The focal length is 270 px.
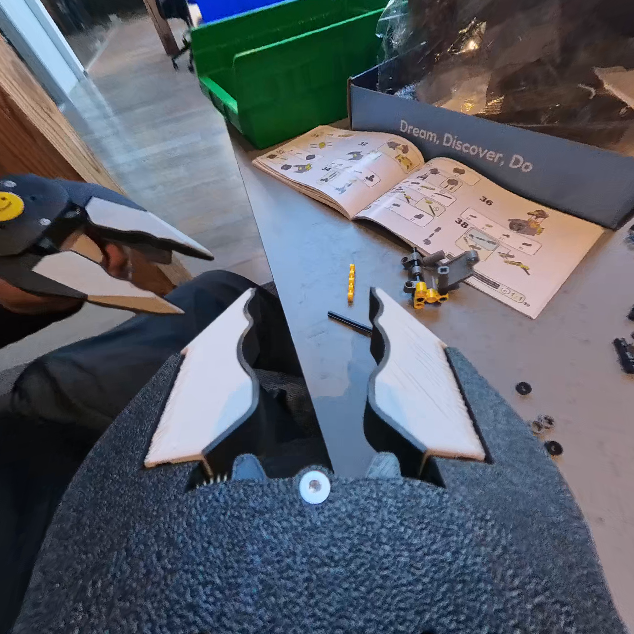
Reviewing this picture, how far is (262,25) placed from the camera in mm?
430

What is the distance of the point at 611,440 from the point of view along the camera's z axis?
151 mm

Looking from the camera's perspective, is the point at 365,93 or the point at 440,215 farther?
the point at 365,93

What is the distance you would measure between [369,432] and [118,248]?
0.28 metres

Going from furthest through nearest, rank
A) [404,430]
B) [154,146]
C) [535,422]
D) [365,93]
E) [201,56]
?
[154,146] > [201,56] > [365,93] > [535,422] > [404,430]

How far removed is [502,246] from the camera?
0.768 ft

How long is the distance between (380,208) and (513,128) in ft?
0.43

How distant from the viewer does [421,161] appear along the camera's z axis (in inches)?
12.23

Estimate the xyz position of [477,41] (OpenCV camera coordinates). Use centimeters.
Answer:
(16.2, -28.0, 27.0)

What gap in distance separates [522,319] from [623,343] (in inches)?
2.19

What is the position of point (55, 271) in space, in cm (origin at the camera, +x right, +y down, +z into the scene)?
(-18.9, -3.3, 19.3)

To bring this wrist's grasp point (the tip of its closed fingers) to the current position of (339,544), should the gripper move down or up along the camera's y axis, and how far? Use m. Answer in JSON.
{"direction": "down", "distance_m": 0.052}

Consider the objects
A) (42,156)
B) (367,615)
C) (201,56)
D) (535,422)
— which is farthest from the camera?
(42,156)

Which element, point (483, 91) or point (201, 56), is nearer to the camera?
point (483, 91)

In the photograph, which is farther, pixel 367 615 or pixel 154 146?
pixel 154 146

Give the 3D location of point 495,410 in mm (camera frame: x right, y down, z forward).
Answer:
(48, 25, 72)

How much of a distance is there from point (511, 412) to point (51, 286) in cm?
27.2

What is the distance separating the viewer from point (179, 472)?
57 millimetres

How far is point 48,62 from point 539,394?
5154mm

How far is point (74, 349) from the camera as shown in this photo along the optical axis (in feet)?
1.08

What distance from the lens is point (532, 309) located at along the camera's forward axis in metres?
0.20

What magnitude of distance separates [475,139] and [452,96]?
63 millimetres

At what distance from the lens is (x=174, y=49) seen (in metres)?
3.63

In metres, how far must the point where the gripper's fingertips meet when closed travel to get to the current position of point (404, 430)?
0.10

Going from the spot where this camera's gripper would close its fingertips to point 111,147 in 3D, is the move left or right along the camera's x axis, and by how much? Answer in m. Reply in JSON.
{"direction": "left", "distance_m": 1.717}

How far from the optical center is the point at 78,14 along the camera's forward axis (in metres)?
4.14

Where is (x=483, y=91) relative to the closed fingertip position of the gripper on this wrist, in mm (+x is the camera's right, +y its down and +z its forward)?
(161, -204, 104)
